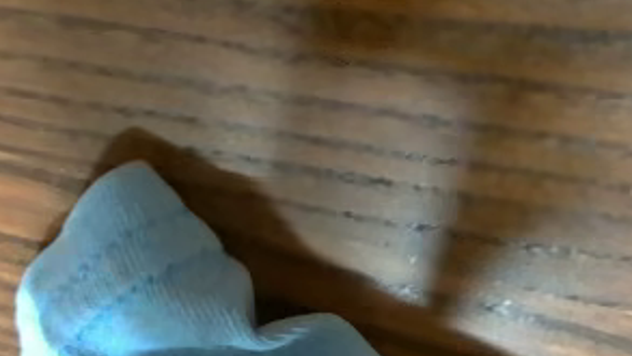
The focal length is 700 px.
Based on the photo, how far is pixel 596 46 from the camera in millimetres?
80

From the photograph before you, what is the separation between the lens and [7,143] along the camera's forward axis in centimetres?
10.0

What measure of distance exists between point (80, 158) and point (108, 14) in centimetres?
2.2

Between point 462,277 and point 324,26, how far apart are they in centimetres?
4.0

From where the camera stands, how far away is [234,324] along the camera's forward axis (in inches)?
3.68

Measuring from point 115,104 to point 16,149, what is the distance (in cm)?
1.8

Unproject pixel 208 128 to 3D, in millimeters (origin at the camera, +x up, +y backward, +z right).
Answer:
(6, -93, -14)

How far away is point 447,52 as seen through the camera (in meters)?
0.08

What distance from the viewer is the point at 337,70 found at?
0.284 ft

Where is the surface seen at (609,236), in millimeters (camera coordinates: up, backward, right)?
(-8, -91, 38)

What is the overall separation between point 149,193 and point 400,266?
0.04m

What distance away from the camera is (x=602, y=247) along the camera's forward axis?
0.09 meters

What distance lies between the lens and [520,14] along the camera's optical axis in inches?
3.14

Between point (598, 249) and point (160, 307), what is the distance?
59 mm

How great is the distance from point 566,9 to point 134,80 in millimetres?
53

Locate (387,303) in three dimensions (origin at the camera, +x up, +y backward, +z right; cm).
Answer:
(-1.8, -10.3, 1.0)

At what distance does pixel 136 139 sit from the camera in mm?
96

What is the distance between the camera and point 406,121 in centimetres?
8.8
